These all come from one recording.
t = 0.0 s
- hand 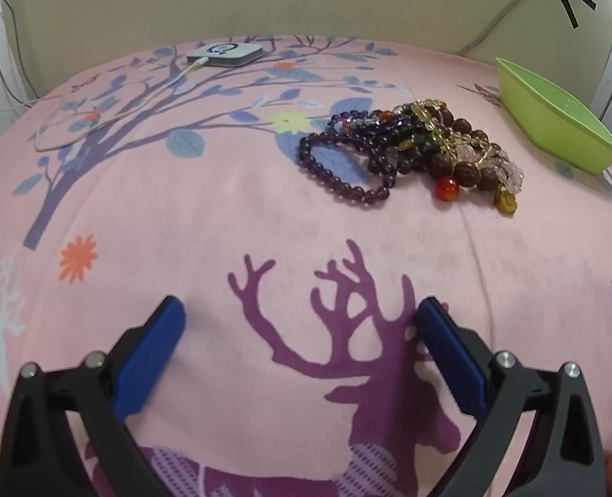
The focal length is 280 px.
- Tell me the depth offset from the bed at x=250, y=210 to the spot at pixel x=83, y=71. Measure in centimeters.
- Roughly 18.8 centimeters.
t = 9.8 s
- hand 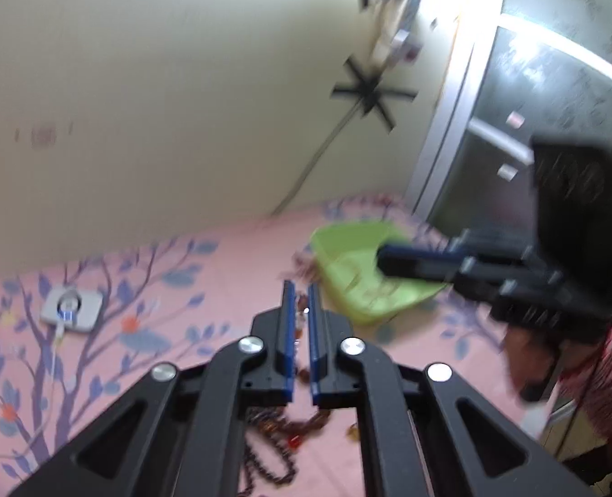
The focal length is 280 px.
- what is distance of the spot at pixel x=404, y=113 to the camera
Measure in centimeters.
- Close to 52.2 centimeters.
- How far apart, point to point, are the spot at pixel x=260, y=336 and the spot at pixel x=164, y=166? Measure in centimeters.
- Approximately 32.5 centimeters.
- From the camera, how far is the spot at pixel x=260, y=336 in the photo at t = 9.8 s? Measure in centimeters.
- Maybe 8.9 centimeters.
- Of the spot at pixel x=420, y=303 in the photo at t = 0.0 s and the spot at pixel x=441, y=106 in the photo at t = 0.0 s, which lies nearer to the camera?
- It's the spot at pixel x=420, y=303 in the photo at t = 0.0 s.
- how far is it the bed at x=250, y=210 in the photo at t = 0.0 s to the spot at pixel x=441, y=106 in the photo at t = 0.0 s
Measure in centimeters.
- ~17.2 centimeters
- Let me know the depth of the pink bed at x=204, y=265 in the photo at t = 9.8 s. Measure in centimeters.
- I'd estimate 40.1 centimeters.
